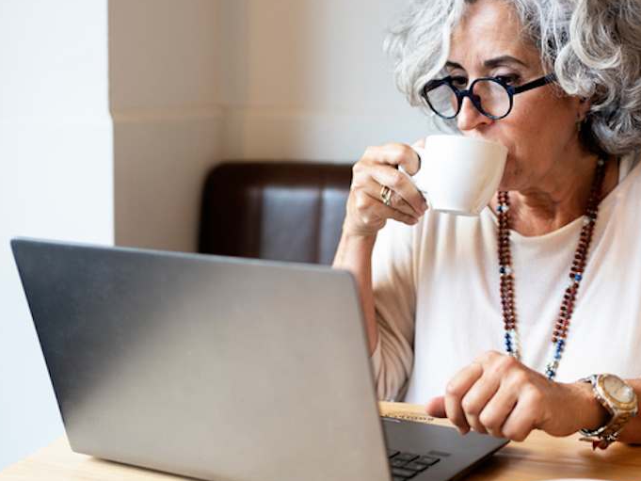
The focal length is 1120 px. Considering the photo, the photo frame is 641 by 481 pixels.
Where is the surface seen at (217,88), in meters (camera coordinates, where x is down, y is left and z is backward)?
(-0.31, 0.21, -2.29)

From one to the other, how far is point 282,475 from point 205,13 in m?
1.43

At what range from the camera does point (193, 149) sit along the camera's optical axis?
2162mm

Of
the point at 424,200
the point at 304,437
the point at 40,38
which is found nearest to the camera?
the point at 304,437

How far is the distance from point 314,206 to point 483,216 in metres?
0.54

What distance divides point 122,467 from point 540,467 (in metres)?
0.40

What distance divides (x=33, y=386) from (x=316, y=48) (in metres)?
0.84

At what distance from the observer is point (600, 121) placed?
4.91 feet

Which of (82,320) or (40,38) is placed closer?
(82,320)

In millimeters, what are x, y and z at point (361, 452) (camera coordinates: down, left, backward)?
(168, -33, -884)

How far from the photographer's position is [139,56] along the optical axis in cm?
198

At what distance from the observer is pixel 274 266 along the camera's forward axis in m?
0.85

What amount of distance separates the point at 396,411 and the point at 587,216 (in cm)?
44

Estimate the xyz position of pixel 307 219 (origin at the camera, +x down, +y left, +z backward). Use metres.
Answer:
(-0.04, 0.02, -2.06)

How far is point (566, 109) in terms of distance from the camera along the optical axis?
4.93 feet

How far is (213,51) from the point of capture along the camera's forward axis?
7.41ft

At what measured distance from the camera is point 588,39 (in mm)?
1421

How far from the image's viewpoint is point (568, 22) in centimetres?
142

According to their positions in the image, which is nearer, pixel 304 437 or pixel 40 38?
pixel 304 437

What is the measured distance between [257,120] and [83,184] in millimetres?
489

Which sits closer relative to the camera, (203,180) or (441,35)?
(441,35)

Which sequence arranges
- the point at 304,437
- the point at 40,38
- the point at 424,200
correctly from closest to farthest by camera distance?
1. the point at 304,437
2. the point at 424,200
3. the point at 40,38

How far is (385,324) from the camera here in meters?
1.58
